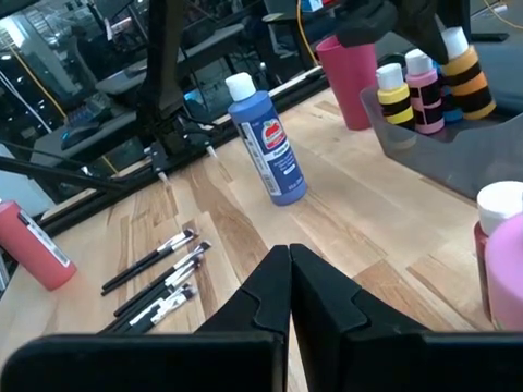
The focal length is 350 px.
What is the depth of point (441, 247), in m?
0.300
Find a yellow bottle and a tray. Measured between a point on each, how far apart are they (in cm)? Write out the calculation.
Yellow bottle: pixel (396, 97), depth: about 39.8 cm
Tray: pixel (514, 150), depth: about 28.2 cm
Difference in the image plane: about 9.2 cm
Depth difference = 39.8 - 28.2 = 11.6 cm
Straight-line distance = sqrt(difference in the image plane^2 + depth difference^2) = sqrt(9.2^2 + 11.6^2) = 14.8 cm
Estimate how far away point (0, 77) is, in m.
3.188
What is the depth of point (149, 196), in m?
0.657
